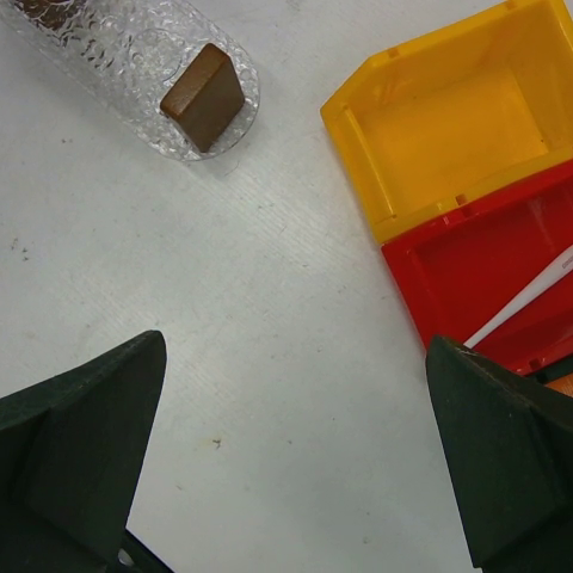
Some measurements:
[INFO] end effector to the white toothbrush axial: 18cm.
[INFO] left or right from the jaws to the yellow bin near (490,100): Right.
[INFO] the white toothbrush L-R distance from jaws: 22cm to the right.
